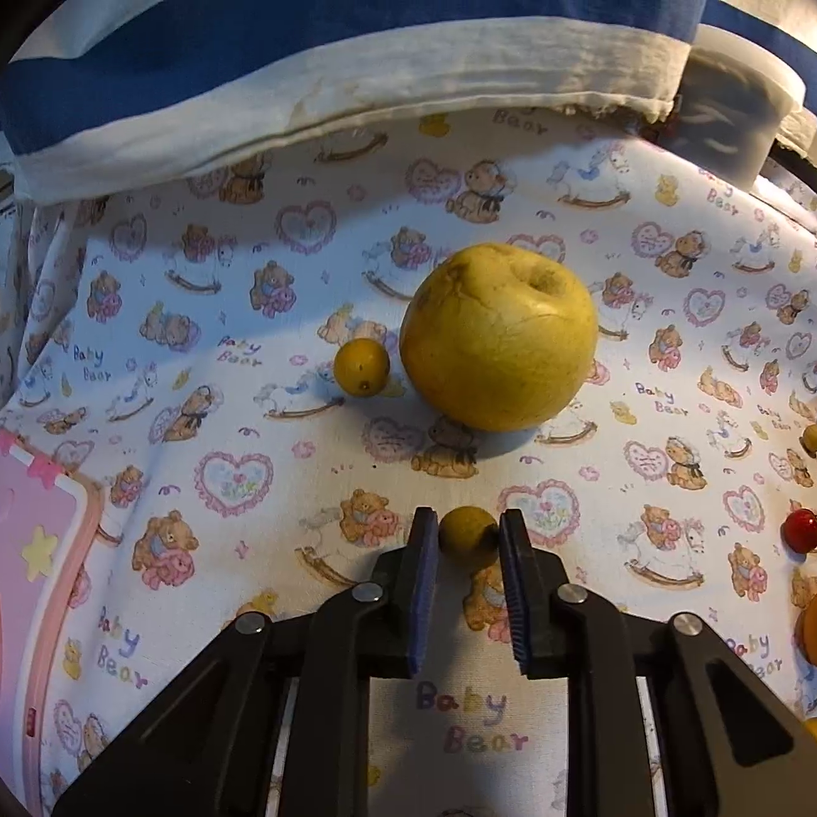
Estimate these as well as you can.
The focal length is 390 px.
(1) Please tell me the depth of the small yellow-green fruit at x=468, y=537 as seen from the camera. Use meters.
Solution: 0.121
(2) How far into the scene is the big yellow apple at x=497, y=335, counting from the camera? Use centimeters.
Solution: 14.0
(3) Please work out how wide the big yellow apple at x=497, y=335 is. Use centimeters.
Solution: 8.2
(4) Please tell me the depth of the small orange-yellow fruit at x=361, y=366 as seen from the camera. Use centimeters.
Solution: 17.3
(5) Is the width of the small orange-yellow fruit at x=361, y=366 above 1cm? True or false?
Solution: True.
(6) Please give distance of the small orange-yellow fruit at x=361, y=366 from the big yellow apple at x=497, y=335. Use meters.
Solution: 0.069
